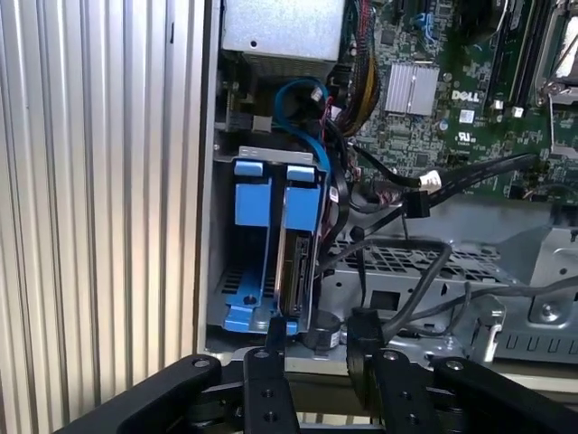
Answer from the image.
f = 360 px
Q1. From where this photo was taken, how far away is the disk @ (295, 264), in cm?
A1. roughly 23.5 centimetres

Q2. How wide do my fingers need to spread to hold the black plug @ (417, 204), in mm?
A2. roughly 13 millimetres

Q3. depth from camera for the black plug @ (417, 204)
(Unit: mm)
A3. roughly 182 millimetres

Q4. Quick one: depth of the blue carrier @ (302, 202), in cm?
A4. roughly 21.9 centimetres

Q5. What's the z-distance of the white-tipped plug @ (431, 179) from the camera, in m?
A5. roughly 0.229 metres

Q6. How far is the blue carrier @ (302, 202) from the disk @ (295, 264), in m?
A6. roughly 0.044 metres

